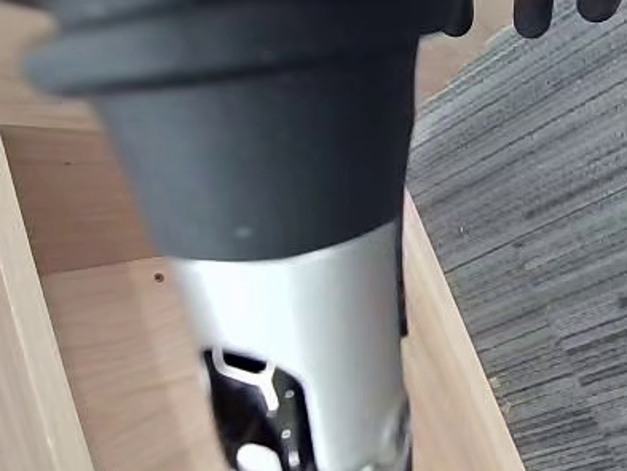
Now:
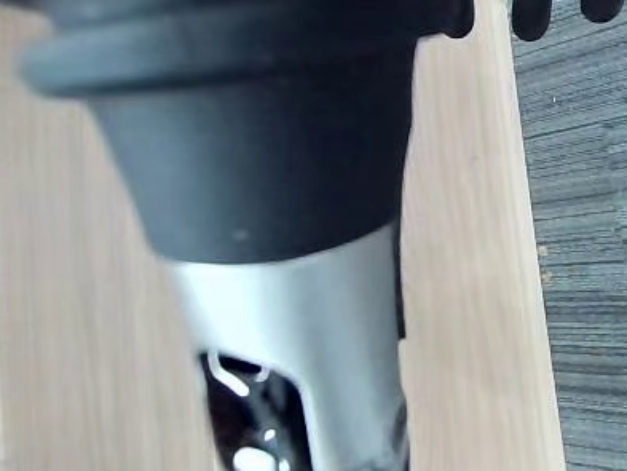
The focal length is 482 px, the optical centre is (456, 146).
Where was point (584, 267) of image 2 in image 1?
[539, 388]
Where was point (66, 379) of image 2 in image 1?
out of view
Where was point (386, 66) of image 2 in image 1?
on the gripper
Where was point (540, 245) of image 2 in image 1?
[490, 377]
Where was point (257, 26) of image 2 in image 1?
on the gripper
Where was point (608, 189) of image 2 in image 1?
[537, 304]
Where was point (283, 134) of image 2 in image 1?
on the gripper
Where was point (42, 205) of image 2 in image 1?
out of view
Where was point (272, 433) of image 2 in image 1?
moved
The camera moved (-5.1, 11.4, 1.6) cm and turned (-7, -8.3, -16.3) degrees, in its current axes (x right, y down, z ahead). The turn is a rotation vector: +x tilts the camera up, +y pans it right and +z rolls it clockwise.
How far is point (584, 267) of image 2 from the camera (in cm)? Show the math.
Same point in image 1: (539, 388)
Lens distortion: small
Without the rotation = (539, 388) rotated by (7, 8.3, 16.3) degrees = (543, 346)
Disparity in y = 346 - 267 = 79 px
Pixels from centre = 346 - 146 = 200 px
Depth = (focal length * move down - pixels from centre * move ahead) / disparity = (482 * 11.4 - 200 * 1.6) / 79 = (5494.8 - 320) / 79 = 5174.8 / 79 = 65.5 cm
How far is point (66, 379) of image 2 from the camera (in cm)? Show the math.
Same point in image 1: out of view, so can't triangulate
Depth by eye ≈ 41.9 cm
